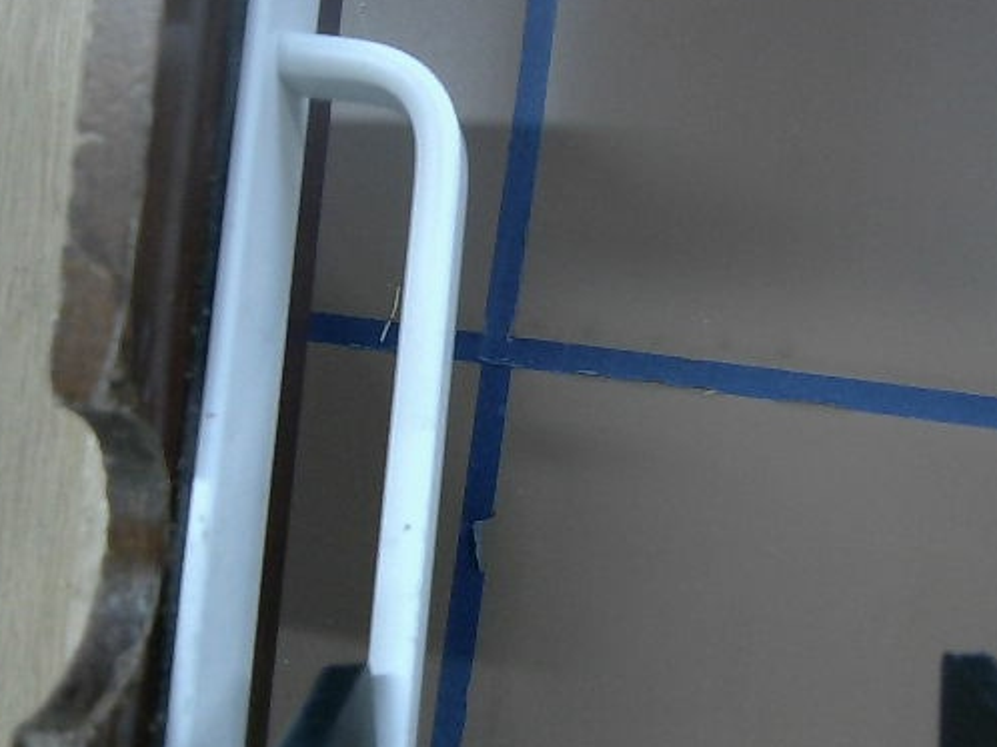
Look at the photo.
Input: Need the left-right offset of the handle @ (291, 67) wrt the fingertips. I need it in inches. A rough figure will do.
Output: 2 inches left
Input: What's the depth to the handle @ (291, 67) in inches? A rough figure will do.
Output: around 6 inches
